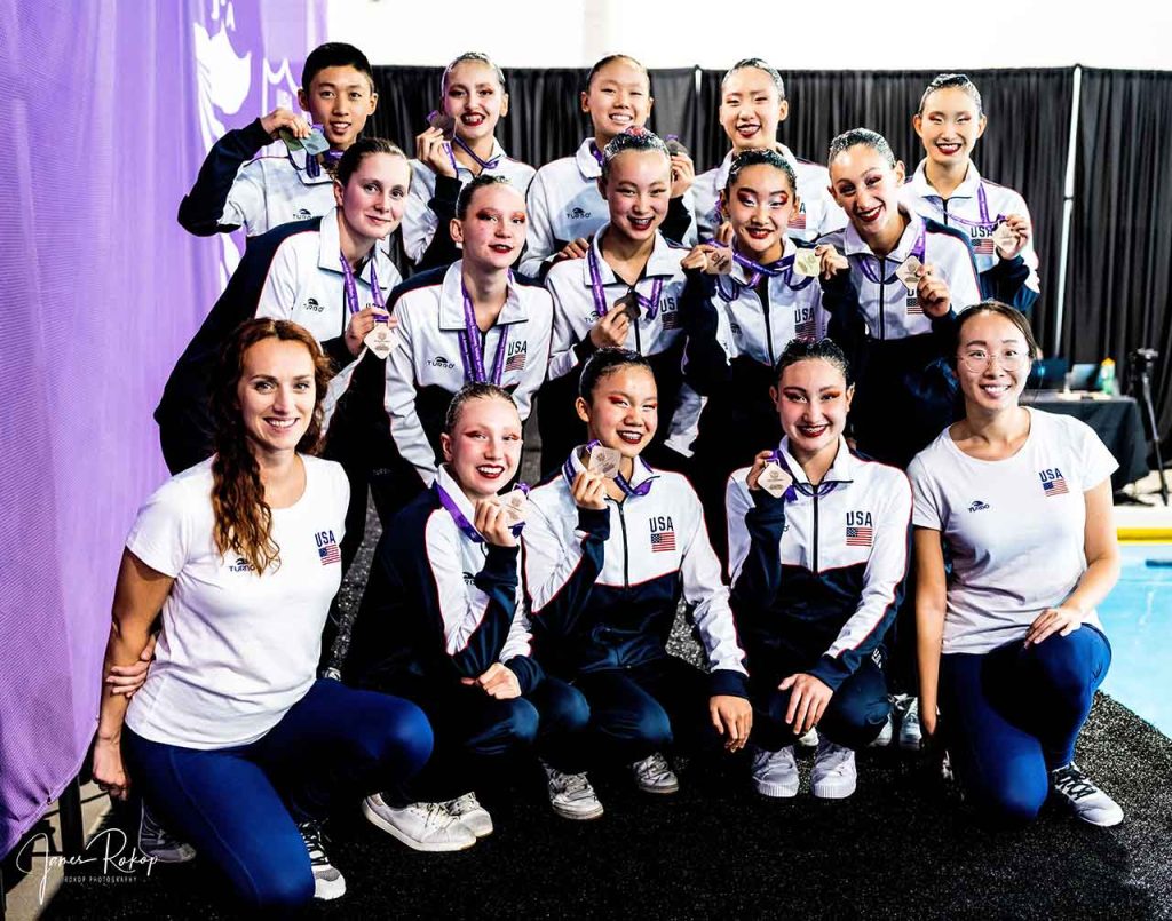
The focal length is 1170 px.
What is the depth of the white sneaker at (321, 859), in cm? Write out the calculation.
Edges: (313, 821), (330, 901)
True size across the line of sight ≈ 17.7 cm
Size in pixels = √((330 - 313)² + (901 - 821)²) = 82 px
Depth = focal length · true size / size in pixels = 1170 · 17.7 / 82 = 252.5 cm
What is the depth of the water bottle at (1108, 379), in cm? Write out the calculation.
Edges: (1105, 358), (1110, 396)
True size across the line of sight ≈ 23.0 cm
Size in pixels = √((1110 - 1105)² + (396 - 358)²) = 38 px
Depth = focal length · true size / size in pixels = 1170 · 23.0 / 38 = 708.2 cm
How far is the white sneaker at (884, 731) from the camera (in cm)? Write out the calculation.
Edges: (891, 712), (868, 746)
True size across the line of sight ≈ 11.7 cm
Size in pixels = √((891 - 868)² + (746 - 712)²) = 41 px
Depth = focal length · true size / size in pixels = 1170 · 11.7 / 41 = 333.9 cm
